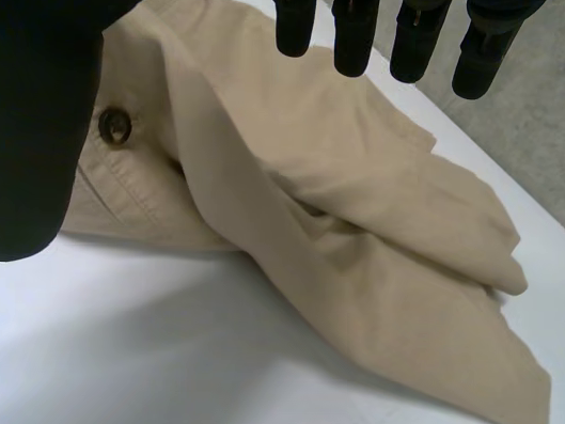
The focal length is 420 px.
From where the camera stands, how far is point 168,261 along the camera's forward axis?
224mm

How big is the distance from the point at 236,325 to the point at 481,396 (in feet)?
0.544

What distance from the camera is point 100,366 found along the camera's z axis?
172 mm

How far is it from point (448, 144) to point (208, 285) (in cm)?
48.9

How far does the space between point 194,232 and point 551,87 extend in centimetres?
59.6

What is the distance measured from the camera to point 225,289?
22.9cm

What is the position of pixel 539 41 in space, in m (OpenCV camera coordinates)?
(0.361, -0.240, 0.599)

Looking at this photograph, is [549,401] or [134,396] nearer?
[134,396]

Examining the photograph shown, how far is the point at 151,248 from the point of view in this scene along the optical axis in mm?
224

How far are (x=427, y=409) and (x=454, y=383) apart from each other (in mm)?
27

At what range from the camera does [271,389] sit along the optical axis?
0.667 feet

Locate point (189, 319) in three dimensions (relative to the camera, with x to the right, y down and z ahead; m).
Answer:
(-0.046, 0.053, 0.206)

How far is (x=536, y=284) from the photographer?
431 millimetres

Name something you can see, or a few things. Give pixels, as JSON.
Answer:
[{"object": "shorts", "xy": [364, 238]}]

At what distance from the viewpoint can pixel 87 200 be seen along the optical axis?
0.203 meters

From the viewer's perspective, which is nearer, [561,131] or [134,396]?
[134,396]

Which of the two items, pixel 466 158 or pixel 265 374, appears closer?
pixel 265 374

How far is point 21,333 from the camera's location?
0.166 m
